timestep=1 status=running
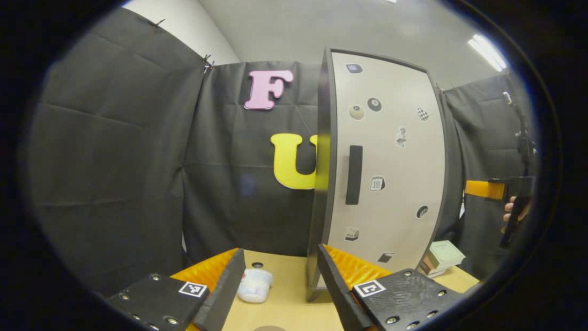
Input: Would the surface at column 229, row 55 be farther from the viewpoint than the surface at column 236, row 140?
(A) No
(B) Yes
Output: (B)
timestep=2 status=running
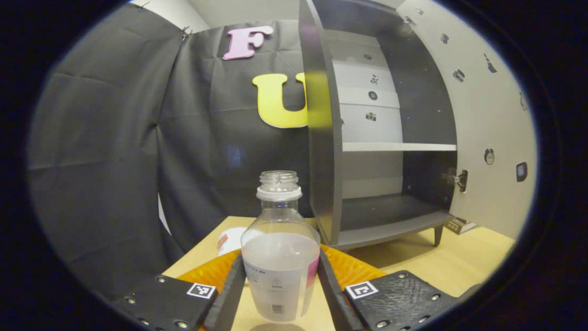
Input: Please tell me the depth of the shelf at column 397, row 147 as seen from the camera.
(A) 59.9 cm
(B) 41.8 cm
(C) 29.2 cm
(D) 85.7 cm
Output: (C)
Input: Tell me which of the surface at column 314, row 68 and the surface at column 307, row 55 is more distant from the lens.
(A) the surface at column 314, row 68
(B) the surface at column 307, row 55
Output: (B)
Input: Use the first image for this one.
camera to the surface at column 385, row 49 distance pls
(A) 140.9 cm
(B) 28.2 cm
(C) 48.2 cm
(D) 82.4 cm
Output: (A)
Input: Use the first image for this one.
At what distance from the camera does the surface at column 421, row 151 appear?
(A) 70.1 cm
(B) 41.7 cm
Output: (B)
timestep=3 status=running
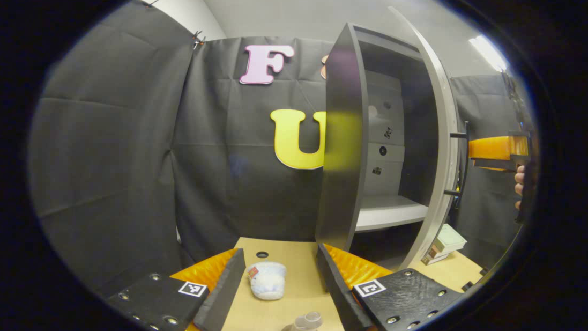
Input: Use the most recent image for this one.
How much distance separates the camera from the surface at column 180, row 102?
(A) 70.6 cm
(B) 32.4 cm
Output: (A)
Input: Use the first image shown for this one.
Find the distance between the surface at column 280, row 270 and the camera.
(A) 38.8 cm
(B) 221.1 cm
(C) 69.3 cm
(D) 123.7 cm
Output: (C)
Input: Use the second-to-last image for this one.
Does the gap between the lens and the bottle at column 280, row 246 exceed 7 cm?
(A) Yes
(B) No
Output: (A)
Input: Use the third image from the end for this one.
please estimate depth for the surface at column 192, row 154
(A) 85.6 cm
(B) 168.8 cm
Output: (A)
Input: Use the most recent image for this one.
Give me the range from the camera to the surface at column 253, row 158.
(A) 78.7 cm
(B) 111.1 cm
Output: (A)
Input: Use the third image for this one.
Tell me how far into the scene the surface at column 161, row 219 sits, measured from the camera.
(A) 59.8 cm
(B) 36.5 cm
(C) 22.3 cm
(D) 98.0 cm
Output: (A)
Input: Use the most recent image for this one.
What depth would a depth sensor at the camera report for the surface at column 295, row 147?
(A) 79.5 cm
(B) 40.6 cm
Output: (A)
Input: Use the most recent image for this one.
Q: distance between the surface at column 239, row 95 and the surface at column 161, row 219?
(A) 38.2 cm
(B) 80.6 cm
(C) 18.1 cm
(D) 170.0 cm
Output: (B)
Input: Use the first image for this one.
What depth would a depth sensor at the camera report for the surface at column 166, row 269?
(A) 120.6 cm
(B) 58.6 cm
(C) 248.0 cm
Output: (B)
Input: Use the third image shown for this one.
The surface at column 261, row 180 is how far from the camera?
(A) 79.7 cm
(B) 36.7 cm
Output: (A)
